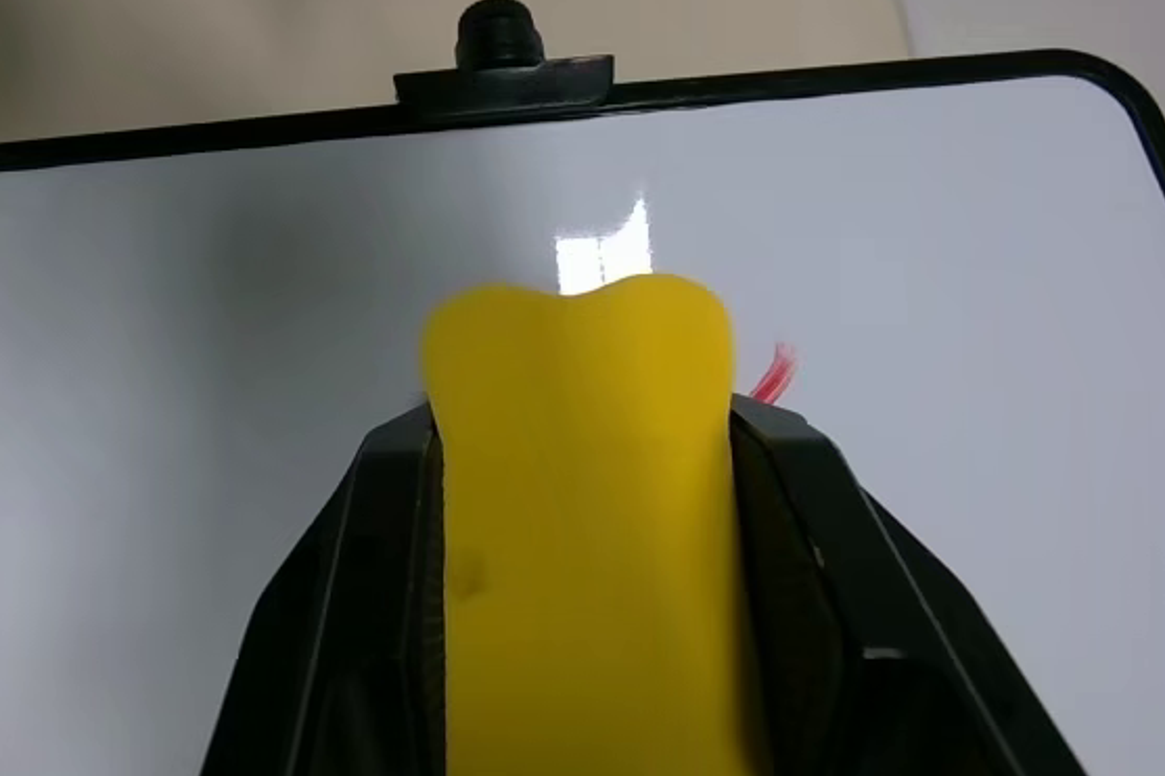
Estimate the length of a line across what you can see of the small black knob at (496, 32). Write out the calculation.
Physical size ≈ 1.1 cm
Endpoints: (458, 36), (536, 29)
Size in the image = √((536 - 458)² + (36 - 29)²) = 78 px
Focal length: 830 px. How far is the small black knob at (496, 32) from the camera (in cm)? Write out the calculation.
Distance = focal length × physical size / size in the image = 830 × 1.1 / 78 = 11.7 cm
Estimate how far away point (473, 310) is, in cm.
9.3
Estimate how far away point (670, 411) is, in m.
0.085
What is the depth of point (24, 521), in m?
0.100
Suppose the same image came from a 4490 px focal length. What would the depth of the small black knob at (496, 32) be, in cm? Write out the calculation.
Distance = focal length × physical size / size in the image = 4490 × 1.1 / 78 = 63.3 cm
